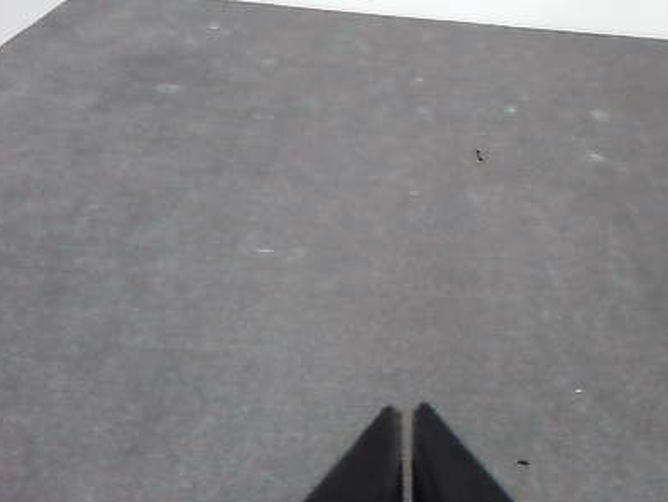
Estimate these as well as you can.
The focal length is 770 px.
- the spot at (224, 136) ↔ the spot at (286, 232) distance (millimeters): 115
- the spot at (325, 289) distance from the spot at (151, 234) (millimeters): 93
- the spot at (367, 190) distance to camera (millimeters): 425
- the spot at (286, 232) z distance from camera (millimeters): 386
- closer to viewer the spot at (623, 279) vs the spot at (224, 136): spot at (623, 279)
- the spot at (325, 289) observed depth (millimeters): 346
